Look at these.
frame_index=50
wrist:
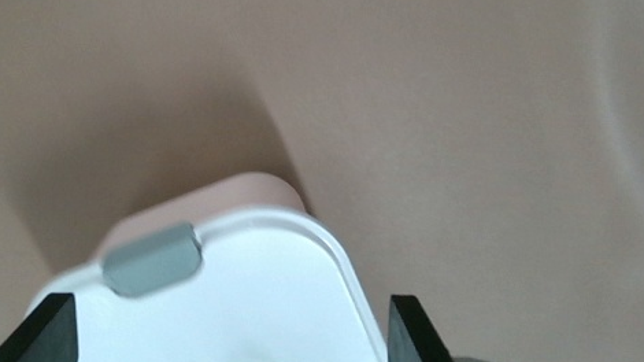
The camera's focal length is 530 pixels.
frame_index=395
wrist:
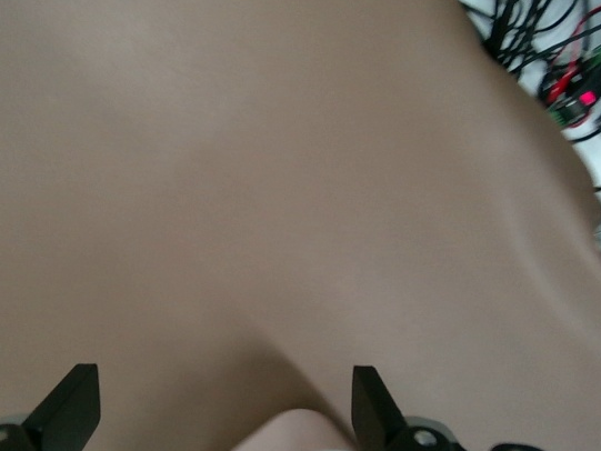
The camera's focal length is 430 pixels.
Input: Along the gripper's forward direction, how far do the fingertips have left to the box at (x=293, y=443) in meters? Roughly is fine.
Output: Close to 0.23 m.
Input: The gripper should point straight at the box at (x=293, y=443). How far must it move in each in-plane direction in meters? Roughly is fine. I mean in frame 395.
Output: 0.05 m to the right and 0.17 m down in the gripper's own frame.
